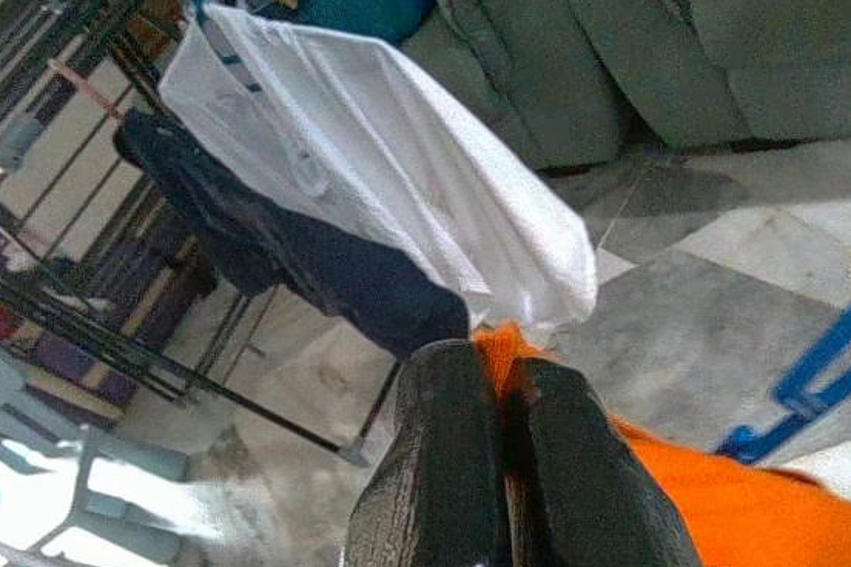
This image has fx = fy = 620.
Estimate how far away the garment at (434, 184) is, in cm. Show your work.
Physical size ≈ 56.2 cm
Edge pixels: (185, 35), (596, 282)
Size in pixels = √((596 − 185)² + (282 − 35)²) = 480 px
Depth = focal length × physical size ÷ size in pixels = 620 × 56.2 ÷ 480 = 72.6 cm
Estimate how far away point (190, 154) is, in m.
0.598
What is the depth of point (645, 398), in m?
0.949
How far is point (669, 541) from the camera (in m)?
0.061
